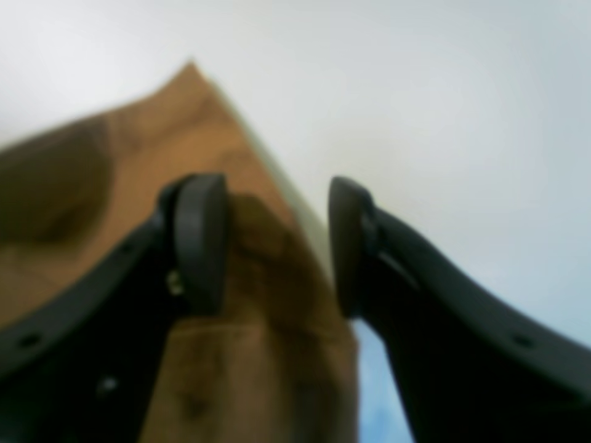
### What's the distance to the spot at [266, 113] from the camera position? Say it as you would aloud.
Fourteen centimetres.

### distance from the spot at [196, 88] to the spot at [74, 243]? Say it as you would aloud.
Eight centimetres.

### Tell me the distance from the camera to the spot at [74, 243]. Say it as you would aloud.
Thirteen centimetres.

